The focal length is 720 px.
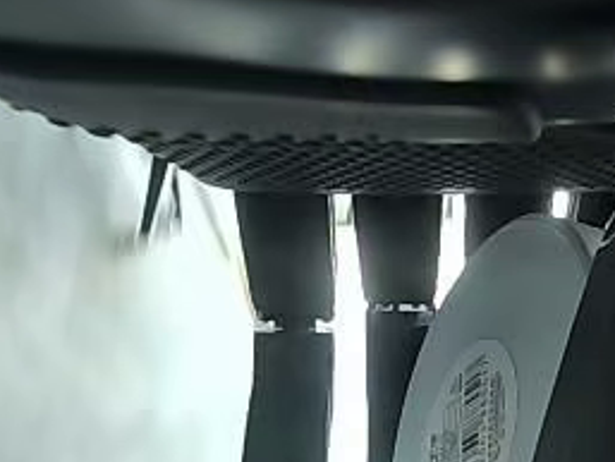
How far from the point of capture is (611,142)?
0.076 meters

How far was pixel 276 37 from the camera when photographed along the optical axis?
0.058m

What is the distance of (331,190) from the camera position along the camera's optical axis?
119 mm

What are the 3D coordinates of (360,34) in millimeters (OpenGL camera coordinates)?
(4, 14, -56)

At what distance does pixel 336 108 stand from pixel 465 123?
1.1cm

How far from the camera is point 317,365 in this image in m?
0.159

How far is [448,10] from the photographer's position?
53 mm

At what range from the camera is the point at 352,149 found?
9.0 cm

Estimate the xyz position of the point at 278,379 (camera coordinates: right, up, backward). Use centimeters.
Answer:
(-0.6, -3.2, -15.9)

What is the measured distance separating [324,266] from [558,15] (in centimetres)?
10.7

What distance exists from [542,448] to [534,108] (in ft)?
0.120

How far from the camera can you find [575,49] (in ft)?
0.175

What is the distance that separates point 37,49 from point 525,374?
0.073m

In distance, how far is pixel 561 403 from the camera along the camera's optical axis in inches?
2.74

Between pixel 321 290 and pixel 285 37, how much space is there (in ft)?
0.340

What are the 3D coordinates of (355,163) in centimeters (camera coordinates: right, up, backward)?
(0.7, 0.9, -10.0)

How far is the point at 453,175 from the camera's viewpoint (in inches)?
3.76

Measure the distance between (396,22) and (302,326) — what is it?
11.2 centimetres
